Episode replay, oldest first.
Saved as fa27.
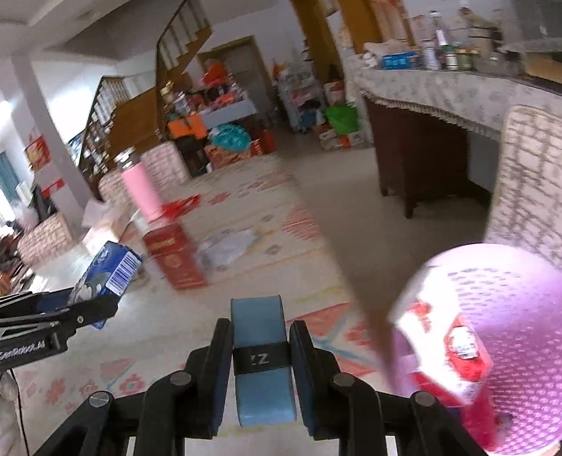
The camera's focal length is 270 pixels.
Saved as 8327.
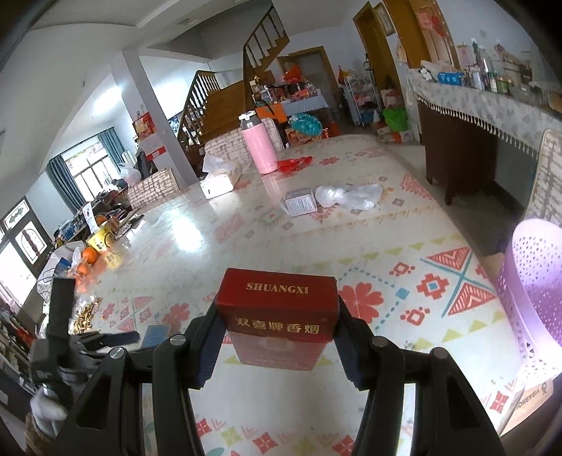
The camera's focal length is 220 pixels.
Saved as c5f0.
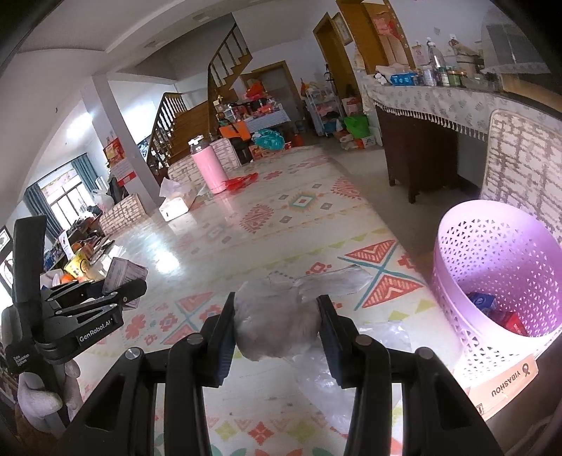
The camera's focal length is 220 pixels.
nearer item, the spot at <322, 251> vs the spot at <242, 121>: The spot at <322, 251>
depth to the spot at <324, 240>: 28.3 cm
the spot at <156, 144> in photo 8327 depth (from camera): 252.5 cm
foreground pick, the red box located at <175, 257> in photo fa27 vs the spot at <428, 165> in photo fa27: The red box located at <175, 257> in photo fa27
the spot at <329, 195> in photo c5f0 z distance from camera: 37.3 cm
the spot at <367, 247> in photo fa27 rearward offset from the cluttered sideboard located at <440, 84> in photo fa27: 66.6 cm
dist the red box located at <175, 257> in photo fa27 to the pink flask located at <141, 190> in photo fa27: 34.8 cm
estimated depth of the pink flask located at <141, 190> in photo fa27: 56.5 cm
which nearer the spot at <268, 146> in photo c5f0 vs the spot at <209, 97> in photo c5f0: The spot at <268, 146> in photo c5f0
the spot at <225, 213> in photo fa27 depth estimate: 49.7 cm
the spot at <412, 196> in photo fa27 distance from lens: 150.7 cm
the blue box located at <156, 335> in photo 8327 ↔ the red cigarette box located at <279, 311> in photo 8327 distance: 23.8 cm
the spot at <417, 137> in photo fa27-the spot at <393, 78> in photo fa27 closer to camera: The spot at <393, 78> in photo fa27
